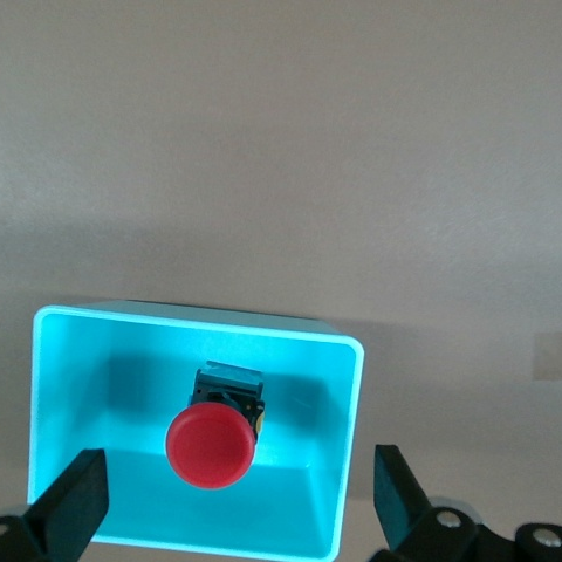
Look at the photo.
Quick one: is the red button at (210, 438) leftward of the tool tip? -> Yep
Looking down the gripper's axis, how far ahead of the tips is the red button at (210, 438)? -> 2.4 centimeters more.
